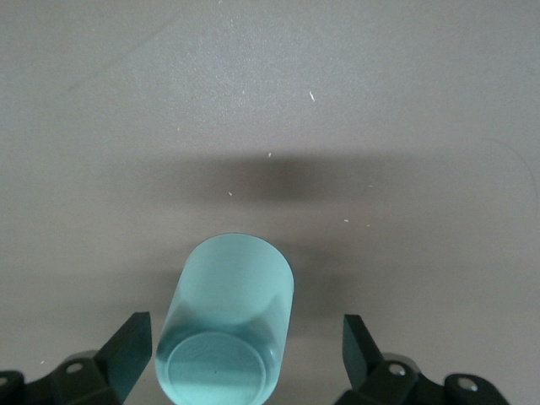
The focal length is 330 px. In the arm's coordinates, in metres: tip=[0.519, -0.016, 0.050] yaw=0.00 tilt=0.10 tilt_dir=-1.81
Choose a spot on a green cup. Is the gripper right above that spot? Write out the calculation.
Green cup: pixel (229, 325)
Where the gripper would land: (250, 322)
Gap right in the picture ≈ -0.007 m
Gap up in the picture ≈ 0.015 m
Picture right, in the arm's axes = (cos(yaw), sin(yaw)) = (cos(0.00), sin(0.00)) = (1.000, 0.000)
Picture up, in the arm's axes = (-sin(yaw), cos(yaw)) = (0.000, 1.000)
Move = gap right × picture right + gap up × picture up = -0.007 × (1.000, 0.000) + 0.015 × (0.000, 1.000) = (-0.007, 0.015) m
Goal = tip + move = (0.519, -0.016) + (-0.007, 0.015) = (0.512, -0.001) m
Distance to move = √((-0.007)² + 0.015²) = 0.017 m
Lined up (within 0.02 m)? 0.017 < 0.02, so yes
